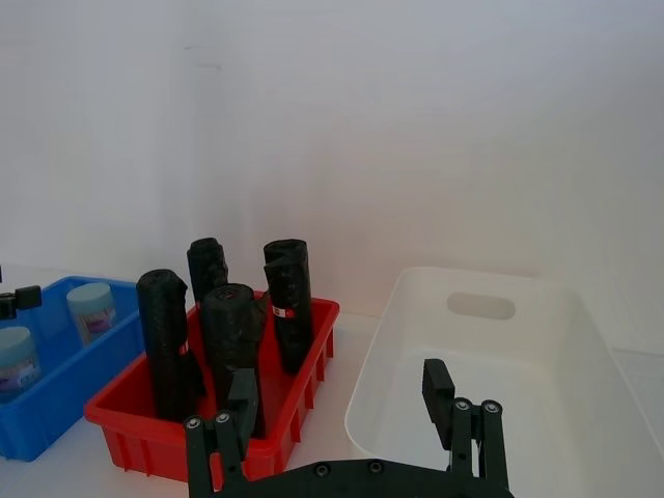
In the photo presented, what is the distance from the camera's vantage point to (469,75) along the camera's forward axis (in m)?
0.467

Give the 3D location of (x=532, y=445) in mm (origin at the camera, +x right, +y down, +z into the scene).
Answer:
(194, 188, 387)

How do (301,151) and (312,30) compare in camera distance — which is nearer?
(312,30)

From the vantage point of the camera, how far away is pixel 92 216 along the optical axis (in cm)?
69.8

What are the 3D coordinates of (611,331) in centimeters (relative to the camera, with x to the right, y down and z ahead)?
(36.7, 10.7, 52.8)

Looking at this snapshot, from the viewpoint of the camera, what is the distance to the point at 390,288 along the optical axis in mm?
596

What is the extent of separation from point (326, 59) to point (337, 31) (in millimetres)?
34

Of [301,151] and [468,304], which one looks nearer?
[468,304]

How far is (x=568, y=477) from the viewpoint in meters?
0.353

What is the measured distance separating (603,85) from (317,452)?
484 millimetres

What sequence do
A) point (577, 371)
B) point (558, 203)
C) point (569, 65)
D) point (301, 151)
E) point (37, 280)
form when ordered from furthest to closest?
point (37, 280)
point (301, 151)
point (558, 203)
point (569, 65)
point (577, 371)

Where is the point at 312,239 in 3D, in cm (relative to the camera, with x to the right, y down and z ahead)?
(-2.6, -1.5, 60.1)

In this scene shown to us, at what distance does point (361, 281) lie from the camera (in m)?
0.605

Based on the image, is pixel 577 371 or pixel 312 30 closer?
pixel 577 371

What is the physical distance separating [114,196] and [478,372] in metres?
0.611

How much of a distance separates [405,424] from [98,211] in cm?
59.8

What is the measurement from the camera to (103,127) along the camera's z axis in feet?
2.060

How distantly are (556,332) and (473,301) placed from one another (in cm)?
9.5

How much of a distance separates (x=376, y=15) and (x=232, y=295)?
36.3cm

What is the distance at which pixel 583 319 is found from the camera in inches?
15.91

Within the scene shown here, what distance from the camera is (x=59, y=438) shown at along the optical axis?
1.333 ft

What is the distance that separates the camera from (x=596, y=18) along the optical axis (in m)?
0.416

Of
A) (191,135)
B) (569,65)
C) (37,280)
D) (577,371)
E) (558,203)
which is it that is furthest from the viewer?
(37,280)
